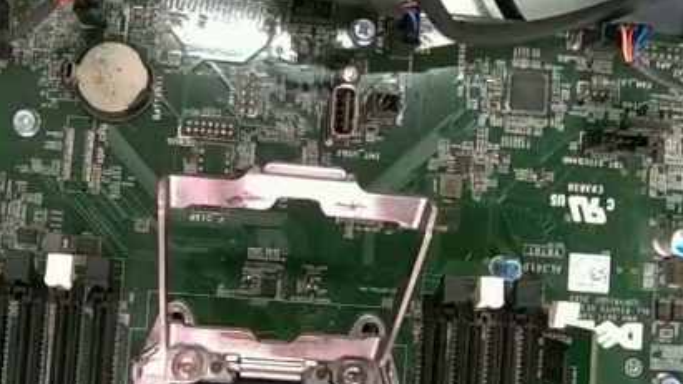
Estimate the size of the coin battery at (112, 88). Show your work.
Real size ≈ 2.2 cm
Opposite edges: (112, 42), (112, 118)
Size in the image = 118 - 42 = 76 px
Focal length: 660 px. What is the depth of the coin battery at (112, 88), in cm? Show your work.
Distance from the camera = focal length · real size / size in the image = 660 · 2.2 / 76 = 19.1 cm
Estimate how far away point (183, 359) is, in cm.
18.1
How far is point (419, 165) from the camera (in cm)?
19.7
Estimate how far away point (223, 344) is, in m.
0.180
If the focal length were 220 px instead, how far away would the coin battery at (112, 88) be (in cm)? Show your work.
Distance from the camera = focal length · real size / size in the image = 220 · 2.2 / 76 = 6.4 cm
